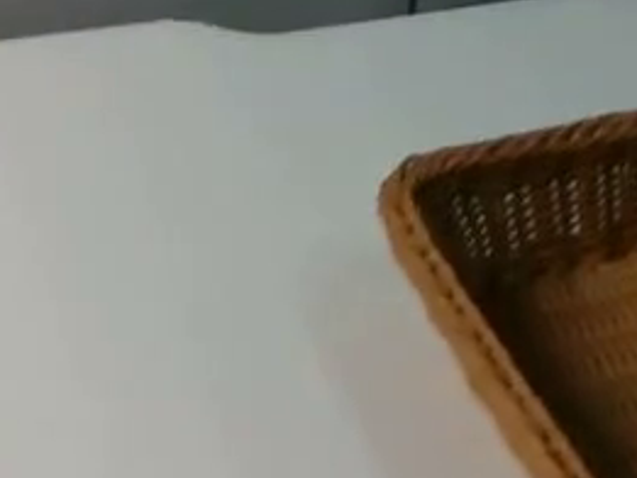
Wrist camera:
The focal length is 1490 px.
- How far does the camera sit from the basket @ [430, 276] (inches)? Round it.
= 22
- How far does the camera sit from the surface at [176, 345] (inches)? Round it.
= 25
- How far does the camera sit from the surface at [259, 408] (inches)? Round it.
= 24
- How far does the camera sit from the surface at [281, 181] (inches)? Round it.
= 28
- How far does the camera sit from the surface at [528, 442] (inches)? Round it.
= 20
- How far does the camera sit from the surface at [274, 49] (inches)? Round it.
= 32
